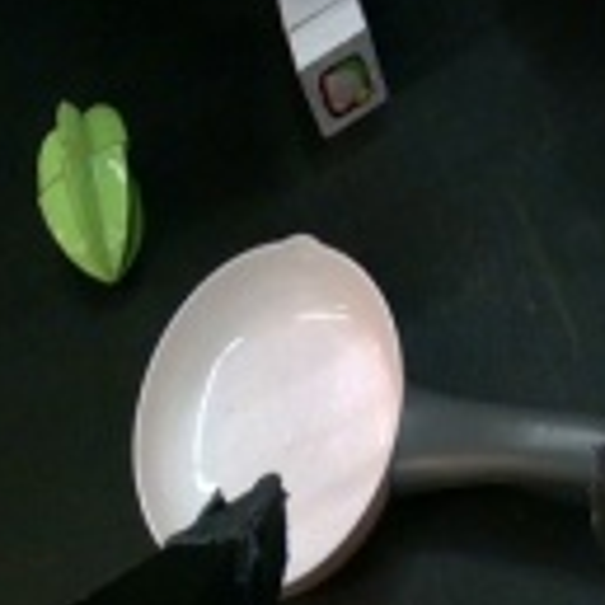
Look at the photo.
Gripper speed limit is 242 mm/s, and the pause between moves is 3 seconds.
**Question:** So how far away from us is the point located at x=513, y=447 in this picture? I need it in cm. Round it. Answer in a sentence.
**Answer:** The distance between the lens and the point located at x=513, y=447 is 25 centimeters.

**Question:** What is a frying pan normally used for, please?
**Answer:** Cooking food

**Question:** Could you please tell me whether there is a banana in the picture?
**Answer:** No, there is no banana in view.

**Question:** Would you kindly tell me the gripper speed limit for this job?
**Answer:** 242 mm/s

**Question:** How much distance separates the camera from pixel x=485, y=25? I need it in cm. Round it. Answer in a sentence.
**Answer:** Measured from the camera, pixel x=485, y=25 is 39 centimeters away.

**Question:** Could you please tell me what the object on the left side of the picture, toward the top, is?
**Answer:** A green star fruit

